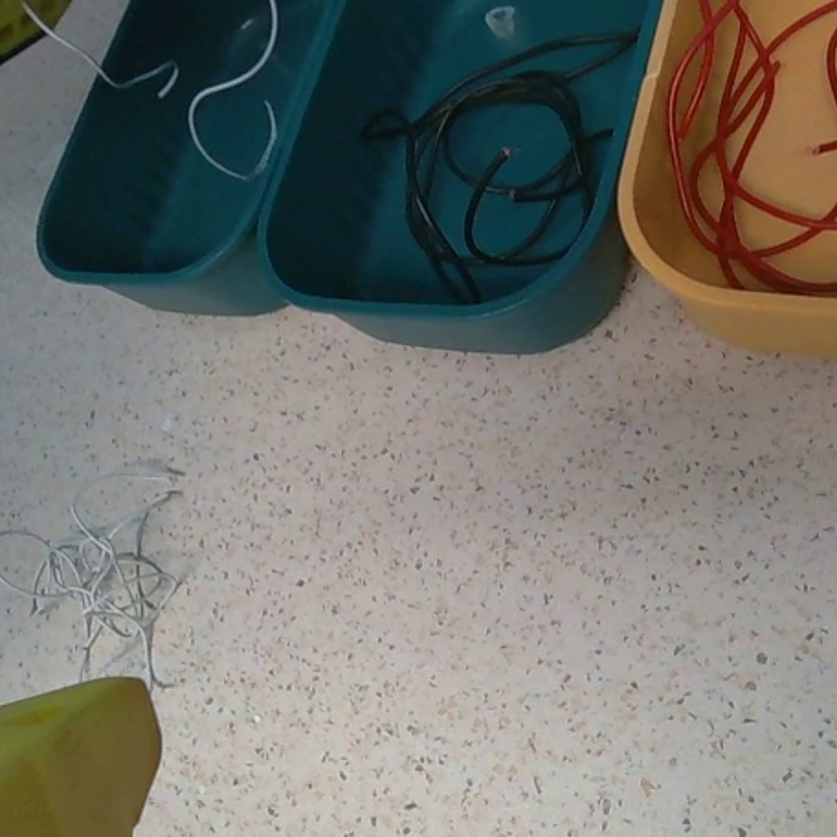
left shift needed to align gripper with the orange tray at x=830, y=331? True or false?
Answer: False
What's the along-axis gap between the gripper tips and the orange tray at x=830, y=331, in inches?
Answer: 6.1
